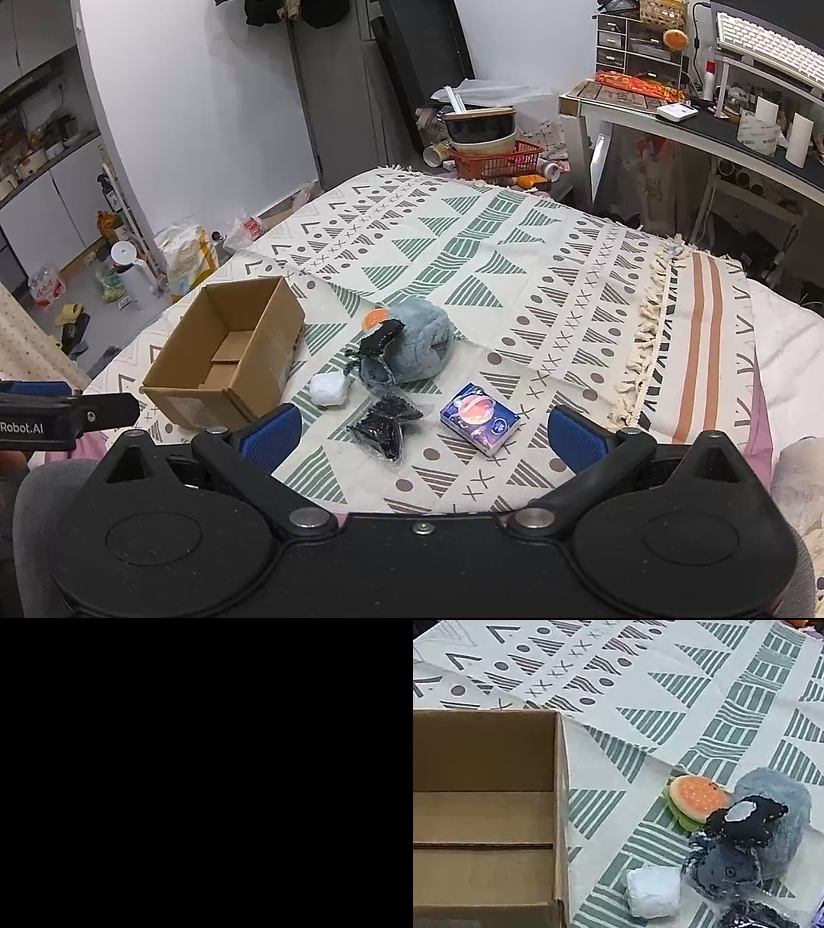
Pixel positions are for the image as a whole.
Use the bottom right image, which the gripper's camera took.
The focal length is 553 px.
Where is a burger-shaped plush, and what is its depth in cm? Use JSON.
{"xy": [696, 797], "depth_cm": 47.7}
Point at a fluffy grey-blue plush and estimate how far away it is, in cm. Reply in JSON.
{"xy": [785, 820], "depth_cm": 41.3}
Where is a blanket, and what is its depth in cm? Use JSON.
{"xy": [689, 672], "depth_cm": 66.1}
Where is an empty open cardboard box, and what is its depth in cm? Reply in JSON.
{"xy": [456, 835], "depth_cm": 46.2}
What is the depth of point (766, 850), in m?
0.413
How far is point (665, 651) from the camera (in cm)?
68.9
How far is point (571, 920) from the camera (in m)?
0.418
